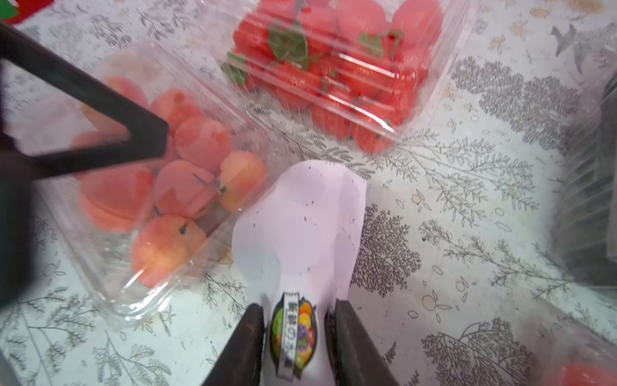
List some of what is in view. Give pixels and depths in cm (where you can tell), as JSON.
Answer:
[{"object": "curled white sticker sheet", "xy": [300, 224]}, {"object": "fruit sticker", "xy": [295, 335], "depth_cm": 7.4}]

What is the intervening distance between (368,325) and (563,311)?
0.129 m

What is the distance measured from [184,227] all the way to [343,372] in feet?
0.397

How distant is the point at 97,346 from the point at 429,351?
0.226 meters

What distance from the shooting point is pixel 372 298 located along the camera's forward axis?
174 millimetres

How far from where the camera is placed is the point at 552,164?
0.213 meters

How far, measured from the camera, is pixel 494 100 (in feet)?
0.789

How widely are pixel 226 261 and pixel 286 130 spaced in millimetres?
123

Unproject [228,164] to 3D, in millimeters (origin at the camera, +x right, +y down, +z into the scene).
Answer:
(-58, -20, 168)

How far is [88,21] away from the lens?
1.025ft

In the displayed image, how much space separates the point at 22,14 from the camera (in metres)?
0.353

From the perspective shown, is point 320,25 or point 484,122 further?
point 484,122

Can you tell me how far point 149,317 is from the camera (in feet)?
0.561

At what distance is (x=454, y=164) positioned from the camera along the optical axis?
0.214m

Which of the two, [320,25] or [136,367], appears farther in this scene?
[320,25]

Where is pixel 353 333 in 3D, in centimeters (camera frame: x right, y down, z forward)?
(1.4, 4.1, 7.8)

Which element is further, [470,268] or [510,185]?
[510,185]

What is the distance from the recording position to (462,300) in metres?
0.174
